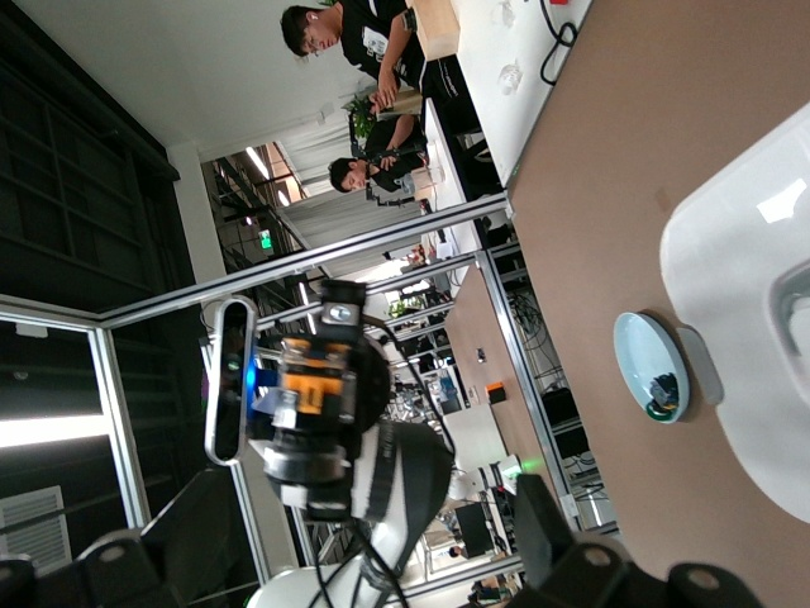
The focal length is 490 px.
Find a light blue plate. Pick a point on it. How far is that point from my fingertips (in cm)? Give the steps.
Where the fingertips would meet: at (375, 484), depth: about 16.4 cm
Light blue plate: at (651, 364), depth: about 78.8 cm
Forward = object depth - fingertip depth = 78.8 - 16.4 = 62.4 cm
Right of the fingertips: about 40.4 cm
Down from the fingertips: about 3.4 cm
Distance = sqrt(forward^2 + right^2 + down^2) = sqrt(62.4^2 + 40.4^2 + 3.4^2) = 74.4 cm
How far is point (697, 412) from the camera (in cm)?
70.7
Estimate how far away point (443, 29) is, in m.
1.319
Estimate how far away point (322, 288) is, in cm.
38.6
